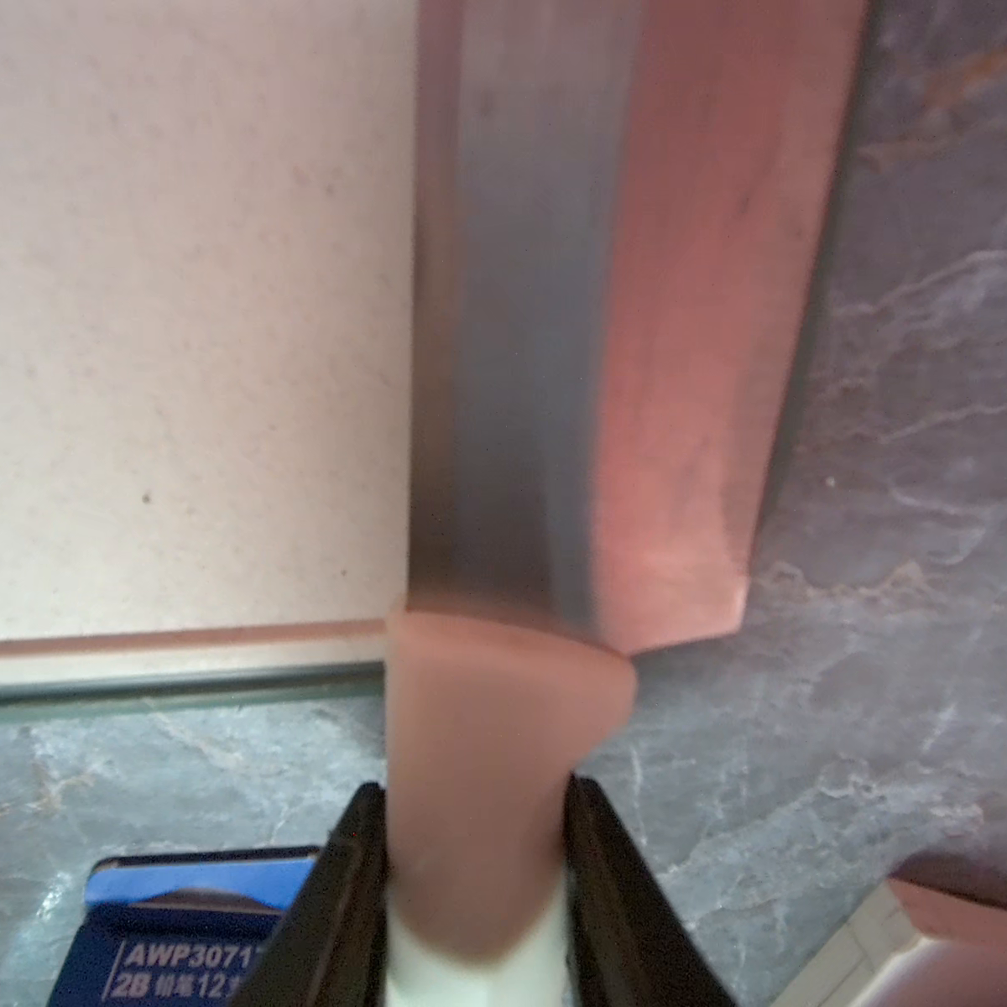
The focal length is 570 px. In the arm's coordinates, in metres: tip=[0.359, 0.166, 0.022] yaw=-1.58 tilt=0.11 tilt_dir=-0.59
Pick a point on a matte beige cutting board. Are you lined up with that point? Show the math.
Matte beige cutting board: pixel (24, 305)
Going straight down, the gripper lands at: (474, 818)
Offset right in the picture ≈ -0.053 m
Offset up in the picture ≈ 0.077 m
Picture right, in the arm's axes = (cos(yaw), sin(yaw)) = (cos(-1.58), sin(-1.58)) = (-0.009, -1.000)
Picture up, in the arm's axes = (-sin(yaw), cos(yaw)) = (1.000, -0.009)
Move = offset right · picture right + offset up · picture up = -0.053 · (-0.009, -1.000) + 0.077 · (1.000, -0.009) = (0.077, 0.052) m
New position = tip + move = (0.359, 0.166) + (0.077, 0.052) = (0.436, 0.218) m
Length of the move = √(0.077² + 0.052²) = 0.093 m
Lined up (within 0.02 m)? 0.093 ≥ 0.02, so no
